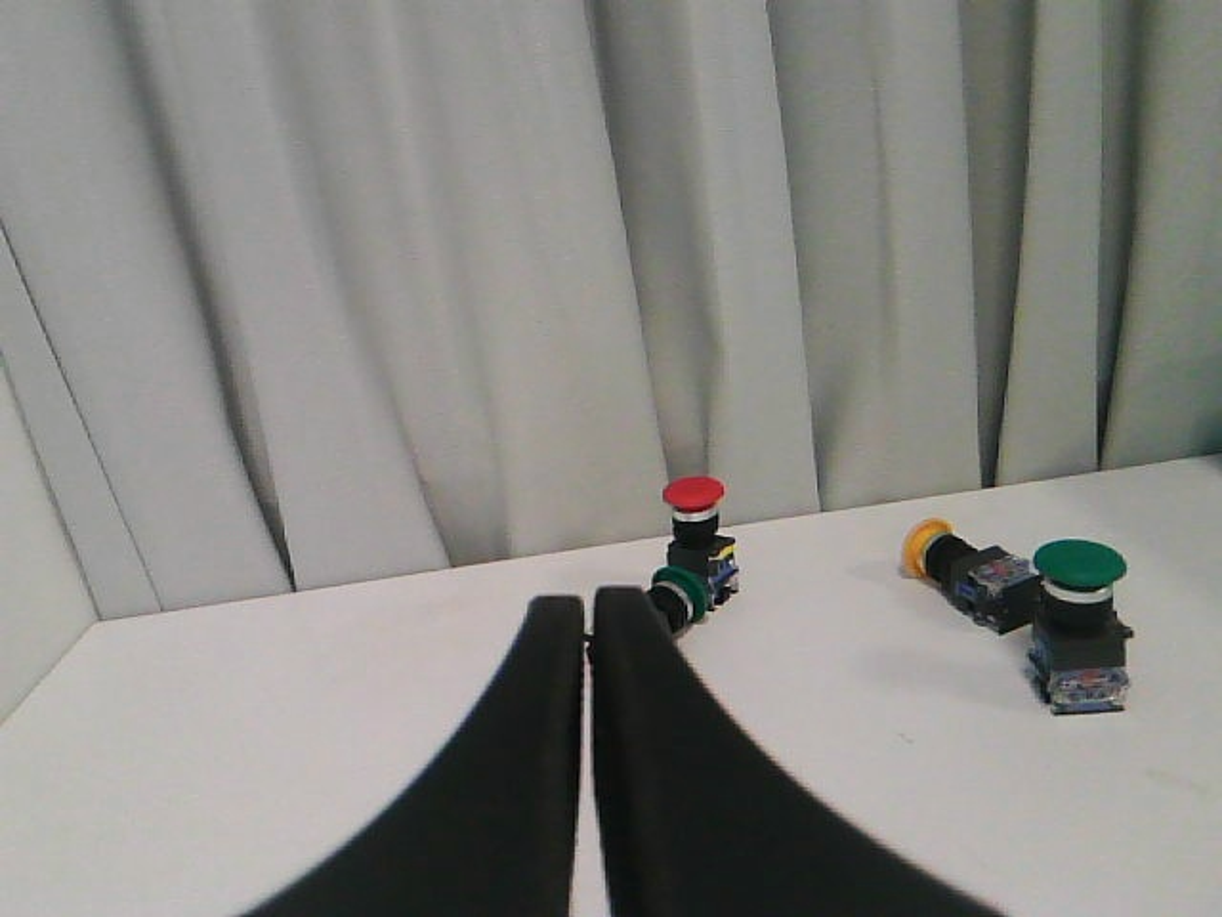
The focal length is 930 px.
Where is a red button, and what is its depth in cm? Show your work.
Position in the image: (694, 495)
Opposite edges: (663, 493), (722, 493)
Span in the image = 722 - 663 = 59 px
True span ≈ 3.5 cm
Depth = focal length × true span / span in the image = 930 × 3.5 / 59 = 55.2 cm
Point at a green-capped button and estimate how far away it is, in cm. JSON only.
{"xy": [1075, 564], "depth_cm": 42.4}
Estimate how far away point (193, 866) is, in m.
0.429
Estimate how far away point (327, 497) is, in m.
0.651
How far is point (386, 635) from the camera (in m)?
0.601
